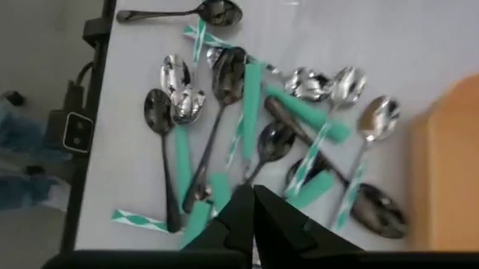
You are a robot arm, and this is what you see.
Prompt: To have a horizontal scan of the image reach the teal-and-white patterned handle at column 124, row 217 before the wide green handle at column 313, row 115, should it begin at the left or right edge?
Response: left

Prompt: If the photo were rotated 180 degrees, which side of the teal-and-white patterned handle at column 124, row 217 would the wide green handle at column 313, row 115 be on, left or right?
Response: left

